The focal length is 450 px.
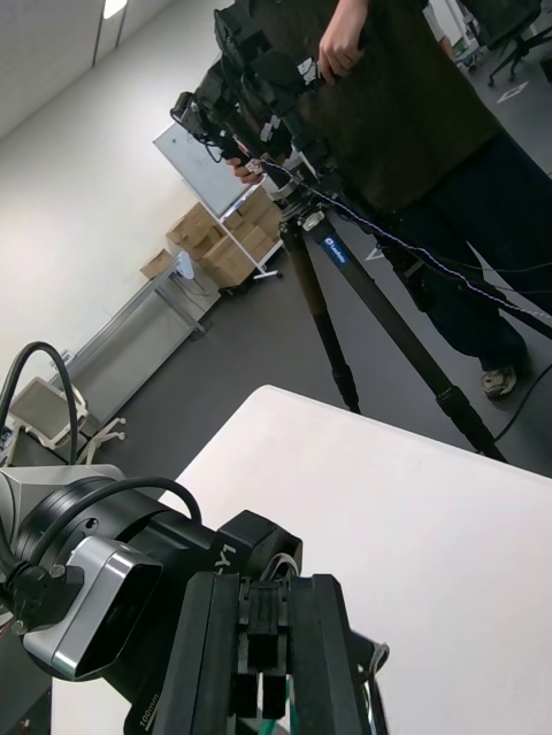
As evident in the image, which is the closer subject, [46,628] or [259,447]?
[46,628]

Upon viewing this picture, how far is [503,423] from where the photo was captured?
152.5 centimetres

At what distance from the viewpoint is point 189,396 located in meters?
3.994

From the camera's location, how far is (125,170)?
5.013m

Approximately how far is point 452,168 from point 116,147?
15.839ft

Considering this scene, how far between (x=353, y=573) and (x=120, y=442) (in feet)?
13.725

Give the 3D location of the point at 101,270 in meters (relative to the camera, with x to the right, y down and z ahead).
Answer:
(-1.853, -1.088, 4.977)

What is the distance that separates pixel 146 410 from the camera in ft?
14.991

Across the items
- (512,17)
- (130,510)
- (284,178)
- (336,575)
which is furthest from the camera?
(512,17)

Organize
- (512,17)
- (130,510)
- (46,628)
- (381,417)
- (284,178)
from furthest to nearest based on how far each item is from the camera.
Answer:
(512,17) > (381,417) > (284,178) > (130,510) > (46,628)

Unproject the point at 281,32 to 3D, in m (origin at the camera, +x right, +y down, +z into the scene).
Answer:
(0.028, -0.816, 1.083)

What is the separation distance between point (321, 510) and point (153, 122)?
553.9 centimetres

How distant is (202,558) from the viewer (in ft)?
0.718

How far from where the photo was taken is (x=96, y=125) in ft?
16.029

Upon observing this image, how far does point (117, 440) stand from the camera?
14.773 ft

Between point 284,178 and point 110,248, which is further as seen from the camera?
point 110,248

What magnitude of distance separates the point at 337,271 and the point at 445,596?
3.401 m

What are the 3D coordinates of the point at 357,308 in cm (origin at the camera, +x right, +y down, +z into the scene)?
(57.3, -39.7, 296.5)

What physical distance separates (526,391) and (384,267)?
5.923 ft

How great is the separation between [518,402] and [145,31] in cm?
574.7

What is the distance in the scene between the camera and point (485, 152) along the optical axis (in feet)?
3.584

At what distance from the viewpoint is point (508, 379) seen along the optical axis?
1575 mm

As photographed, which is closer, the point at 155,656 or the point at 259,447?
the point at 155,656
